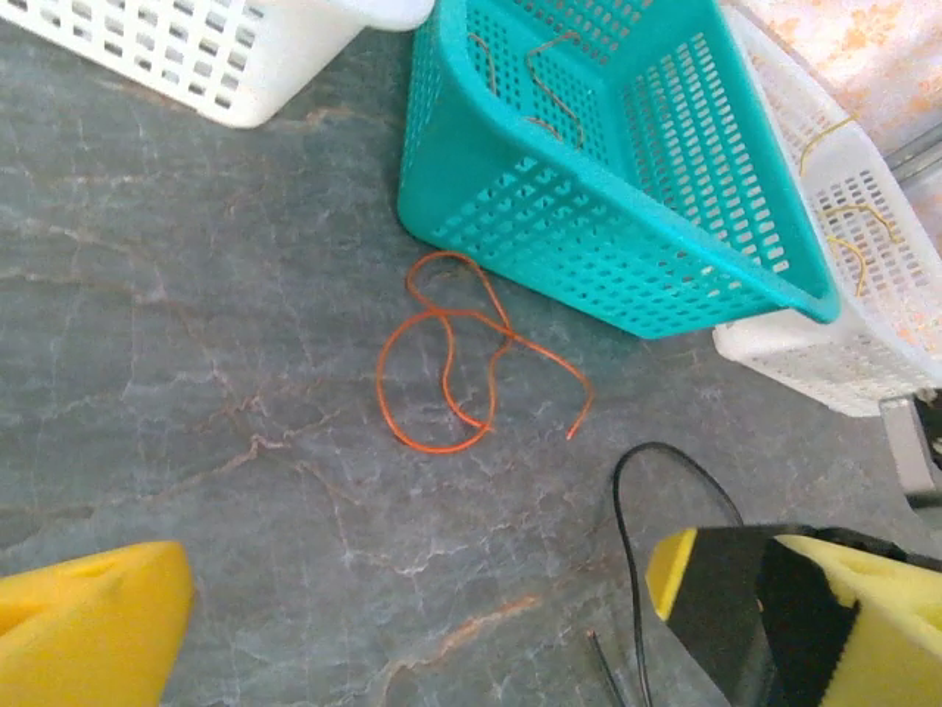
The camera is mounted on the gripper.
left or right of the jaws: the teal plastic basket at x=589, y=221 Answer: Right!
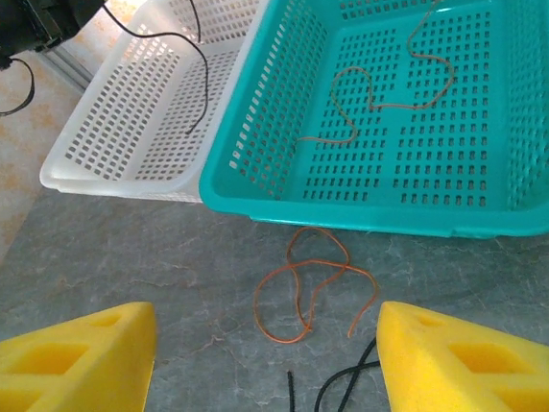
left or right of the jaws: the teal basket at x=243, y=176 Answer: Left!
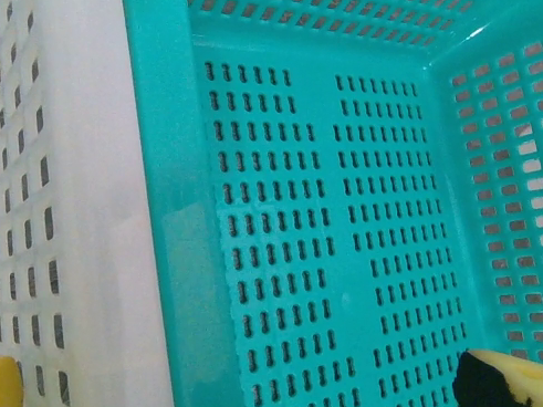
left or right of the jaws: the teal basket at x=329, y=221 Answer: Right!
